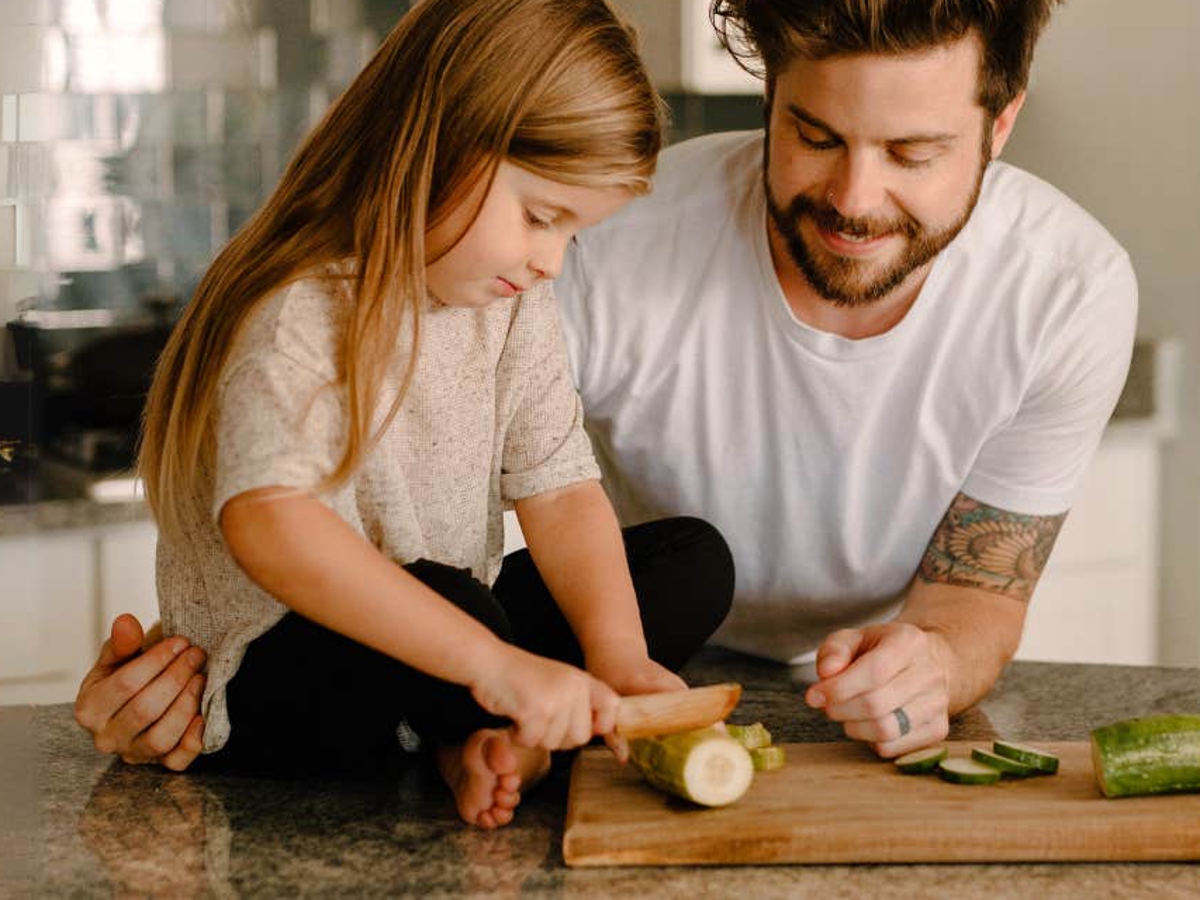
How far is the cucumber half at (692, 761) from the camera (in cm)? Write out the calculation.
Edge pixels: (631, 766), (756, 766)
Real size ~ 8.6 cm
Size in pixels = 756 - 631 = 125 px
Focal length ~ 1910 px
Depth = focal length * real size / size in pixels = 1910 * 8.6 / 125 = 131.4 cm
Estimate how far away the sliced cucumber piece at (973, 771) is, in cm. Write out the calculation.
Edge pixels: (937, 771), (1001, 771)
Real size ~ 4.7 cm
Size in pixels = 1001 - 937 = 64 px
Depth = focal length * real size / size in pixels = 1910 * 4.7 / 64 = 140.3 cm
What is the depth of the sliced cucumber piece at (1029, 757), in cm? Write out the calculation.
Edge pixels: (991, 745), (1059, 769)
Real size ~ 5.4 cm
Size in pixels = sqrt((1059 - 991)**2 + (769 - 745)**2) = 72 px
Depth = focal length * real size / size in pixels = 1910 * 5.4 / 72 = 143.2 cm
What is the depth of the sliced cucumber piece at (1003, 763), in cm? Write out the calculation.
Edge pixels: (970, 749), (1037, 775)
Real size ~ 5.3 cm
Size in pixels = sqrt((1037 - 970)**2 + (775 - 749)**2) = 72 px
Depth = focal length * real size / size in pixels = 1910 * 5.3 / 72 = 140.6 cm
